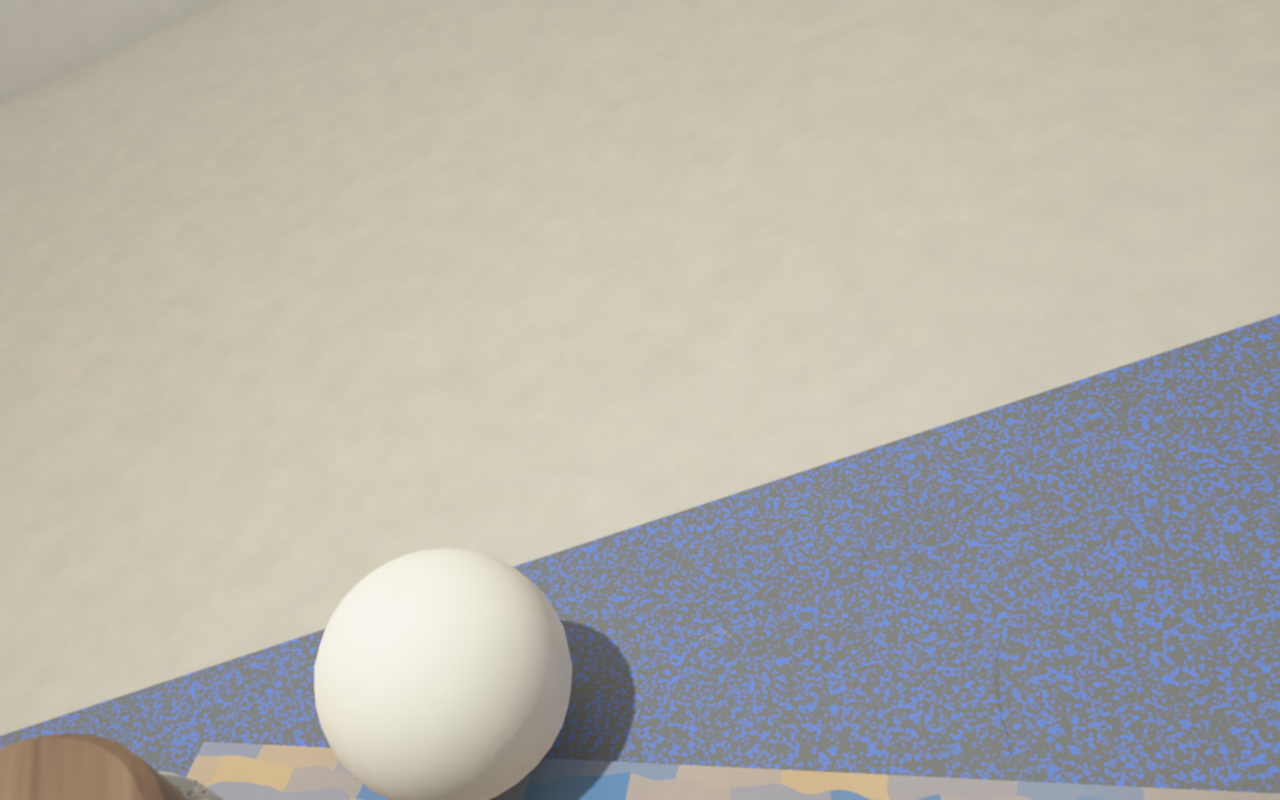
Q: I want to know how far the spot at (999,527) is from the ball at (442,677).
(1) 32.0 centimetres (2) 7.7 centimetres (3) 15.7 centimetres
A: 3
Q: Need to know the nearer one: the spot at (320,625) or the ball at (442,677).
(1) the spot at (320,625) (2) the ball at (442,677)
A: 2
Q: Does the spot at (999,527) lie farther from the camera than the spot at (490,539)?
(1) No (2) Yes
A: 1
